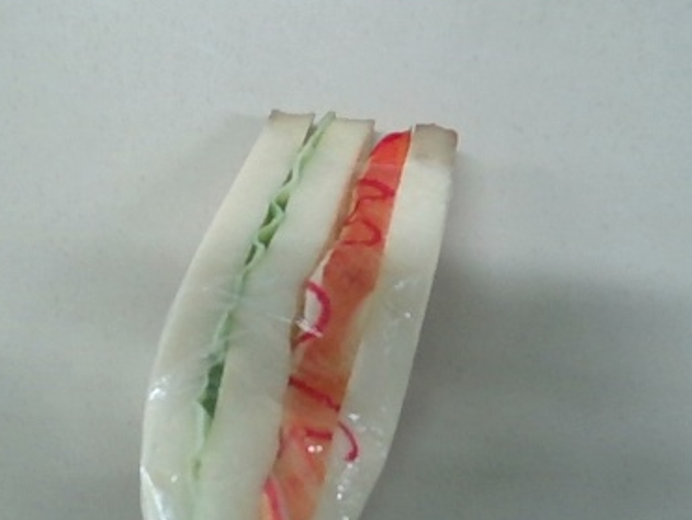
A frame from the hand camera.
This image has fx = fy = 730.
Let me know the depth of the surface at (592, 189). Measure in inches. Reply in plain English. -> 8.0 in or so.
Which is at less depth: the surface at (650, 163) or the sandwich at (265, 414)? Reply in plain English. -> The sandwich at (265, 414) is closer to the camera.
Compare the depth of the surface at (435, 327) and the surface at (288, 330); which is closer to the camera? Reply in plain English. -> Should be the surface at (288, 330).
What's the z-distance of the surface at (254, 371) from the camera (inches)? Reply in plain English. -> Around 4.9 in.
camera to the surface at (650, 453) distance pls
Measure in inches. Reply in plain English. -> 8.6 in, roughly.
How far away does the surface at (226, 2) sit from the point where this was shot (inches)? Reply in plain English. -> 7.7 in.
